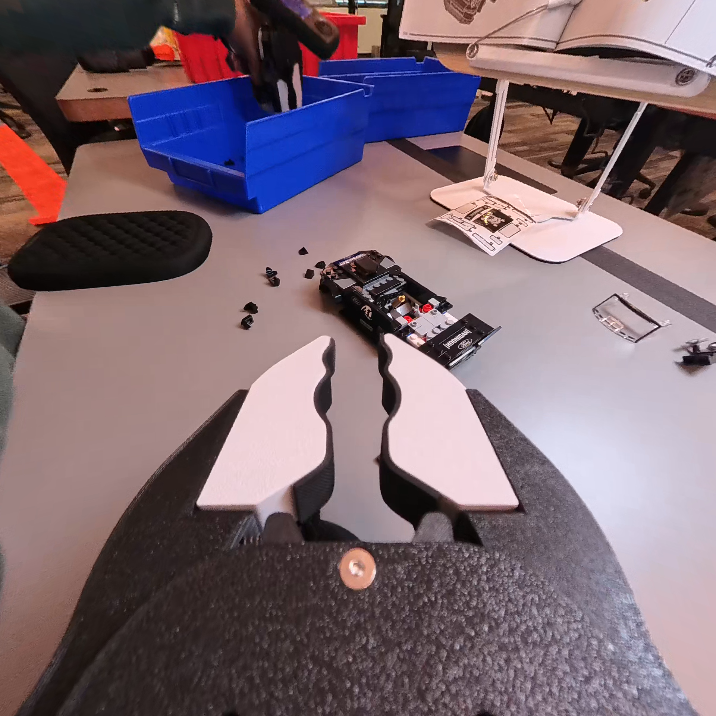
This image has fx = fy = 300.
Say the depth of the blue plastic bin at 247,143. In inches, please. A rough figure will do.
I'd estimate 13in.

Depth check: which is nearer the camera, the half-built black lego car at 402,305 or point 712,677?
Going with point 712,677.

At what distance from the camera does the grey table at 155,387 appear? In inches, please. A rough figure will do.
Maybe 9in.

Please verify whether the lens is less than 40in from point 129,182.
Yep

